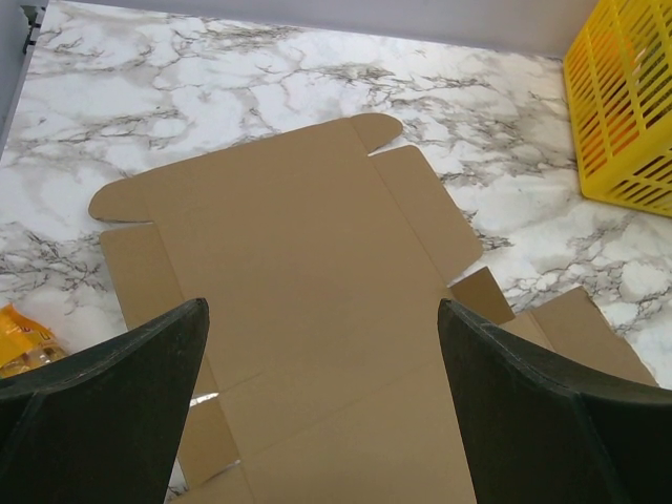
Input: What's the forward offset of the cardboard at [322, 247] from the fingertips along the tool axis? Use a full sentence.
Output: Counting only the direction the gripper points, the cardboard at [322, 247] is ahead of the jaw tips by 20.6 centimeters.
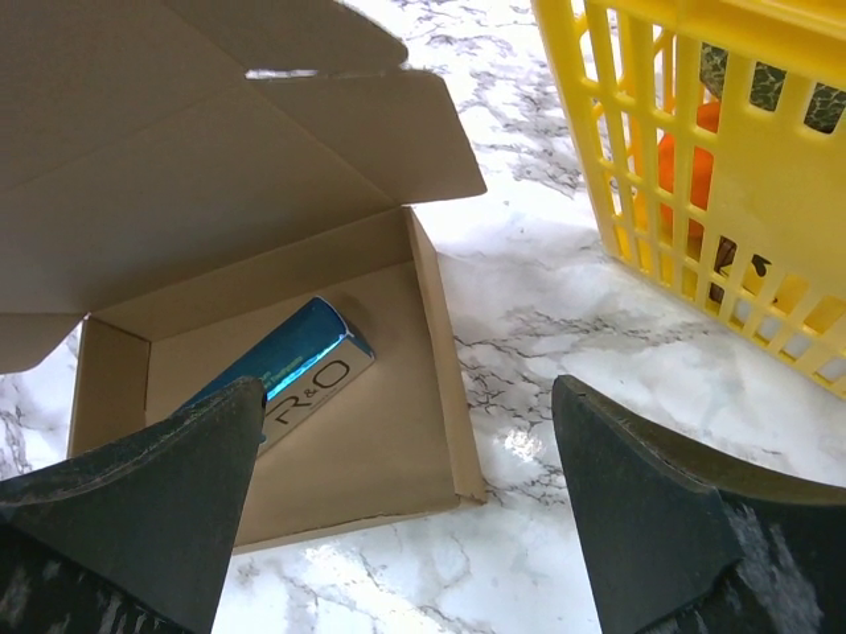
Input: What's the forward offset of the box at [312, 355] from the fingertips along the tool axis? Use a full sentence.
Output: Counting only the direction the gripper points, the box at [312, 355] is ahead of the jaw tips by 11.2 centimeters.
